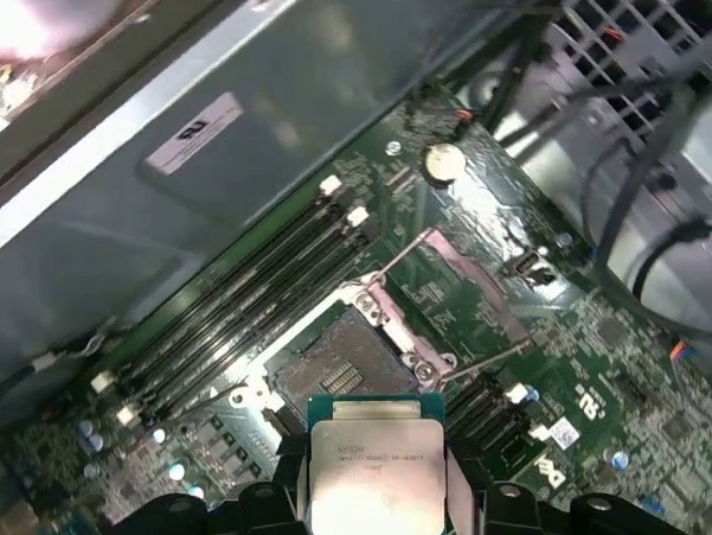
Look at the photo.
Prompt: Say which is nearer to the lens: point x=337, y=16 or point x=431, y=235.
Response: point x=337, y=16

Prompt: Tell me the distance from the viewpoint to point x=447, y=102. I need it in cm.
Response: 25.2 cm

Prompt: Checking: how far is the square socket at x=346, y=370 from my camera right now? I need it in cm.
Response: 23.9 cm

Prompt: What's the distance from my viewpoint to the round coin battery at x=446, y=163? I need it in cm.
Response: 24.4 cm

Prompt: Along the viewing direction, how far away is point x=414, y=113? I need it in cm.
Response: 25.1 cm

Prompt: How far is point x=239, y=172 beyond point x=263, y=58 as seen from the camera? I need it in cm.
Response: 6.4 cm

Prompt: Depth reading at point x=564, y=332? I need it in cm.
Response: 24.3 cm

